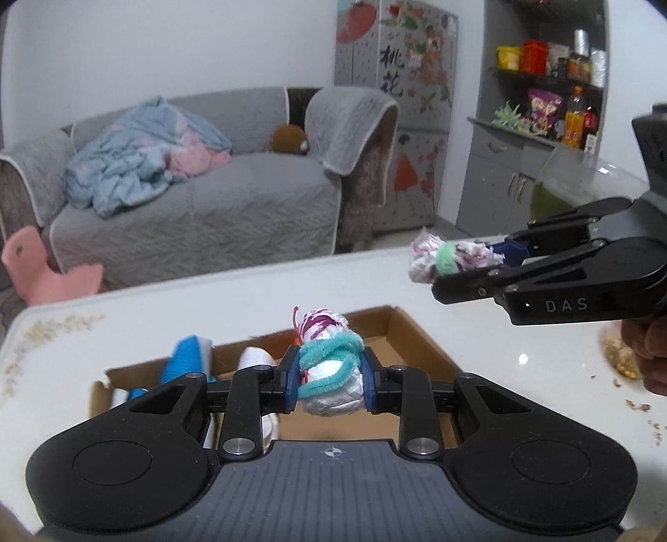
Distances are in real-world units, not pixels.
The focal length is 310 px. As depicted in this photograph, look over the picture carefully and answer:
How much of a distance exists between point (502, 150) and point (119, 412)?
1480mm

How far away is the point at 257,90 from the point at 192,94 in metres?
0.335

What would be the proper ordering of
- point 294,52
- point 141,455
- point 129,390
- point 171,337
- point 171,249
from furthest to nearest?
point 294,52 → point 171,249 → point 171,337 → point 129,390 → point 141,455

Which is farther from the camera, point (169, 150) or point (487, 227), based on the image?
point (487, 227)

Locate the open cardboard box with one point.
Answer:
[421, 348]

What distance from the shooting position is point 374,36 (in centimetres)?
106.1

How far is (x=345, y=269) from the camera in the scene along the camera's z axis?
0.459 metres

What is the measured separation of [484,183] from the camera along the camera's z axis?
129.7cm

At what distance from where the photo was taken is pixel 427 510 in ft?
0.132

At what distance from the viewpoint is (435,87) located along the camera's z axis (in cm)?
125.2

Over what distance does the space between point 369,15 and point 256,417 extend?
1570 mm

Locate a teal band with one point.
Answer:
(332, 345)

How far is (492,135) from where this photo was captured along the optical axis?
1.172 m

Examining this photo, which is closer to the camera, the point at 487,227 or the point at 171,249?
the point at 171,249

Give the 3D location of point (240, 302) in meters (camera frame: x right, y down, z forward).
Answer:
(-0.119, 0.033, 0.384)

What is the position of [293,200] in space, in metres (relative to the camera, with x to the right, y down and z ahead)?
(-0.138, -0.267, 1.057)

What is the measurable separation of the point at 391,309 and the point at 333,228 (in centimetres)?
89.4

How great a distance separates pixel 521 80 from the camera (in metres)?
0.994

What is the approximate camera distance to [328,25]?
1.276m
